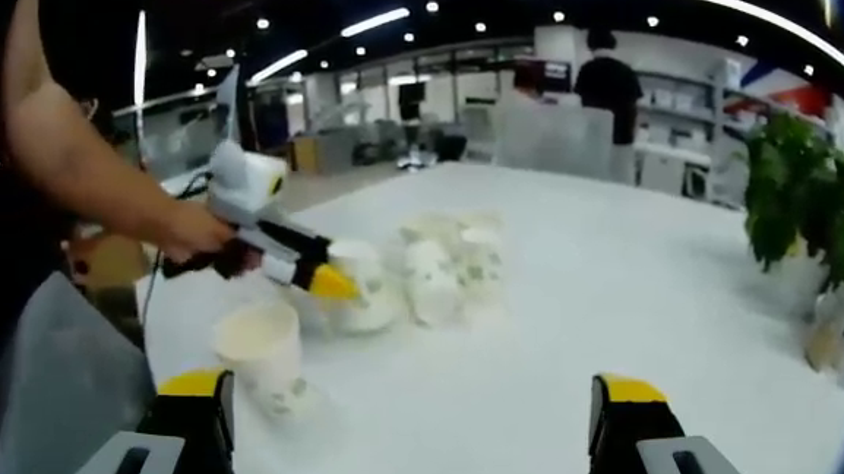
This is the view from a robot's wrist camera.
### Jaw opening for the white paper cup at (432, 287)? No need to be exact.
56 mm

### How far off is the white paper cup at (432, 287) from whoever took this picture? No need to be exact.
324 mm

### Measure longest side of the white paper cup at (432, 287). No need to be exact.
103 mm

